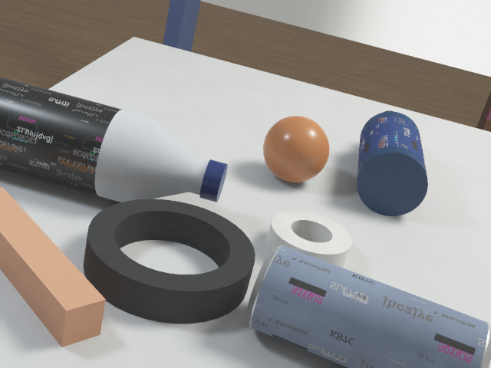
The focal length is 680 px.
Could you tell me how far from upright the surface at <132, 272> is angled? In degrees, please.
90°.
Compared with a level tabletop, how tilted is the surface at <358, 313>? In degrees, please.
48°.
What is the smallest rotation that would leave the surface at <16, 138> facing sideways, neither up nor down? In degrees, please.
13°.
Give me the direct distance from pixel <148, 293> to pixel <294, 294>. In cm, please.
8.4 centimetres.
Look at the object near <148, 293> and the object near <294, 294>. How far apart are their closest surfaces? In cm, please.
1.1 centimetres.
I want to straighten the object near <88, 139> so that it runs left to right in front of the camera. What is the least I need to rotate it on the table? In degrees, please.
9°.
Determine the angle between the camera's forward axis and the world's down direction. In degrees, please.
65°.
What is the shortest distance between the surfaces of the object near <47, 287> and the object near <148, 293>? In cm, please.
1.7 centimetres.
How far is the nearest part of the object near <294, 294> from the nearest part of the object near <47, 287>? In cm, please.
8.2 centimetres.
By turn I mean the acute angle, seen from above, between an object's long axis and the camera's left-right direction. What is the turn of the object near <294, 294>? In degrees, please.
20°.
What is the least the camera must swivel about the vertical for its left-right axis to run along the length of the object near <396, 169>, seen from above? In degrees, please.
80°.
